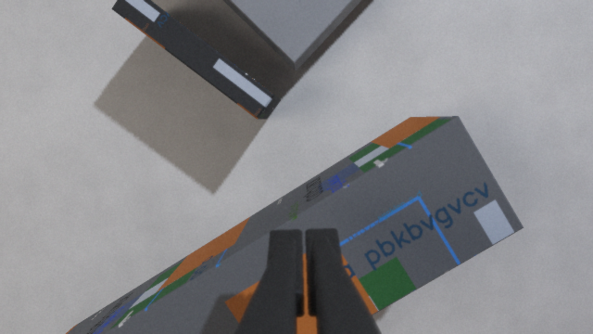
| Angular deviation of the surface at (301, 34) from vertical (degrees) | 90 |
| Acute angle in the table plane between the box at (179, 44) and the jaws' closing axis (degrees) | 39 |
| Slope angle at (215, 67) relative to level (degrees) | 0 |
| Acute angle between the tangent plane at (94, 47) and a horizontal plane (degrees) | 0 |
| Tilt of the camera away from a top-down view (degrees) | 7 |
